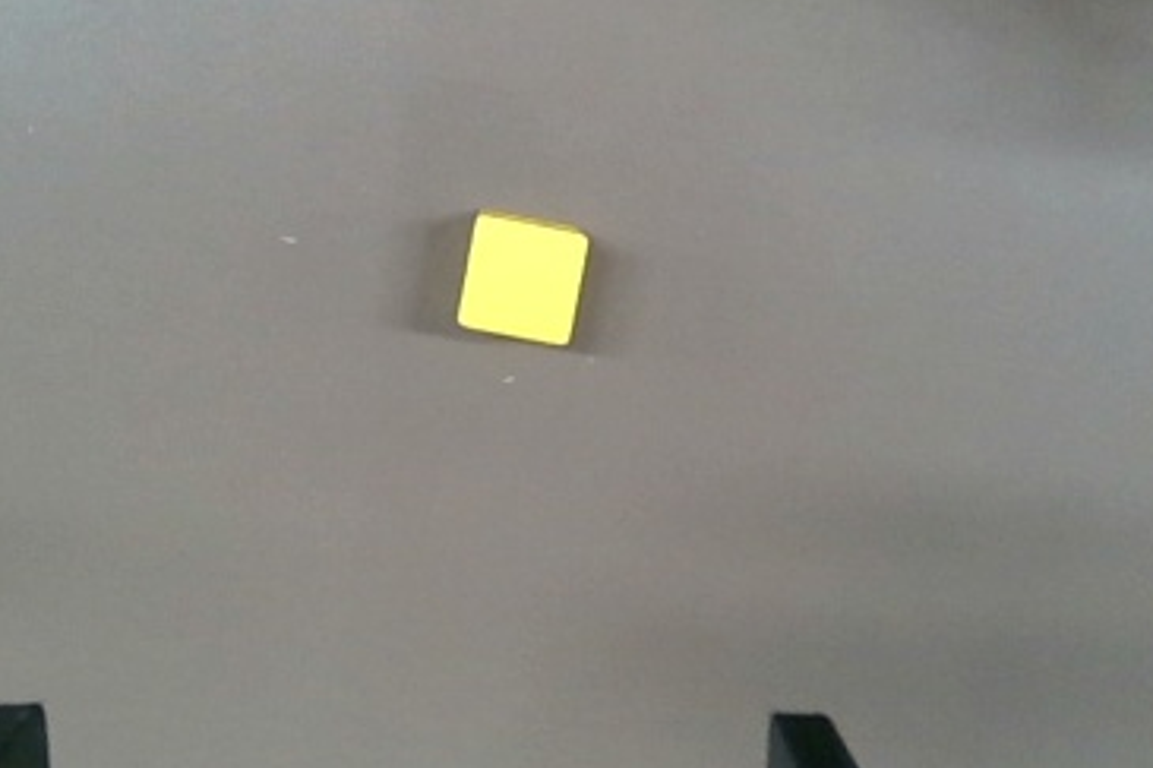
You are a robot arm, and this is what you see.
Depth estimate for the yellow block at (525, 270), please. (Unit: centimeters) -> ~52.9 centimeters
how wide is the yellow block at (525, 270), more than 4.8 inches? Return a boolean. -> false
